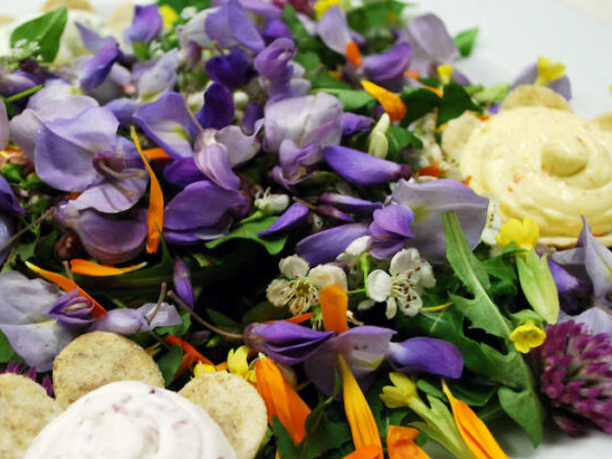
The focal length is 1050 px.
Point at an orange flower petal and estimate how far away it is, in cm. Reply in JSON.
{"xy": [152, 203], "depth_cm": 22.1}
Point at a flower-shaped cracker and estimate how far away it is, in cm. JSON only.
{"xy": [73, 380], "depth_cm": 20.7}
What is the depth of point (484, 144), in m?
0.26
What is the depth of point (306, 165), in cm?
23.1
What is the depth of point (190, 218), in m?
0.22
